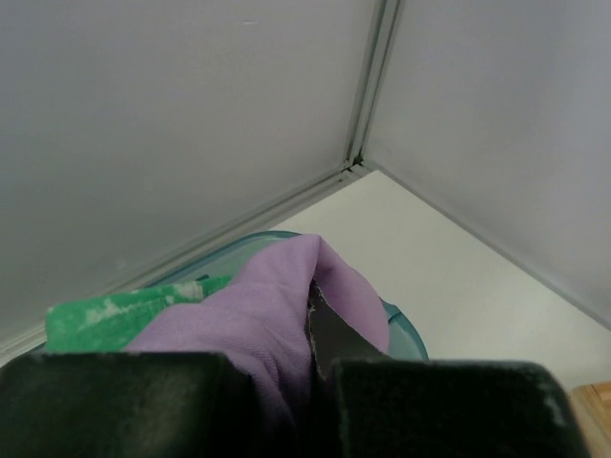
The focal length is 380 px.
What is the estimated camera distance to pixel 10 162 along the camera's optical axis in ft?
1.12

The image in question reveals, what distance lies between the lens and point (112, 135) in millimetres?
393

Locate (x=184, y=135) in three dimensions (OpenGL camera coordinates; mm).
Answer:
(-147, 118, -454)

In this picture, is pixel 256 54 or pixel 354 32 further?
pixel 354 32

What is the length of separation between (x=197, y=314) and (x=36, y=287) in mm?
461

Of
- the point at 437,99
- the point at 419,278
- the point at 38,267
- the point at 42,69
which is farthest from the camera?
the point at 437,99

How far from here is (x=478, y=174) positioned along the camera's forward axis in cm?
56.5

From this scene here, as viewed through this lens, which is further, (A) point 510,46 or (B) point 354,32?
(B) point 354,32

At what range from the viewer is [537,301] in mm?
512

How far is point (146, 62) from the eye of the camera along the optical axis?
371 mm

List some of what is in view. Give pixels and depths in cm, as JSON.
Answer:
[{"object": "trousers", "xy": [277, 315], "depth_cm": 9.2}]

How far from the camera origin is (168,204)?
0.50m

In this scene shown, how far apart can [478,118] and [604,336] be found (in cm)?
33.4

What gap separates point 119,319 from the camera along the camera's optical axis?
0.30 metres

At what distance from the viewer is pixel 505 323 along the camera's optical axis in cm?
48.1

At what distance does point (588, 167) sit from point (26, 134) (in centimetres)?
61.3

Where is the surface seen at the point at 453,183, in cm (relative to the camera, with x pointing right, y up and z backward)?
(24.0, 7.8, -60.2)

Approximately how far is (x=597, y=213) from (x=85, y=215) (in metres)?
0.62
